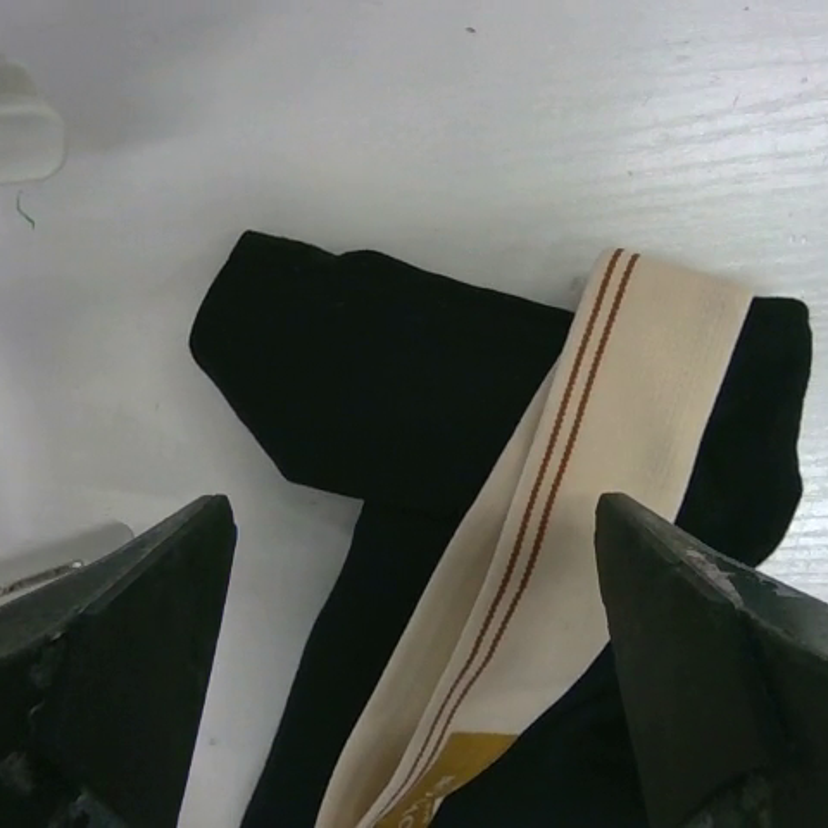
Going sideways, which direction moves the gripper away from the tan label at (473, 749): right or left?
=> left
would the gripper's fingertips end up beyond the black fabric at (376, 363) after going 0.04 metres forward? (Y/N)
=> N
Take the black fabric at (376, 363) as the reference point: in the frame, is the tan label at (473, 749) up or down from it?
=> down
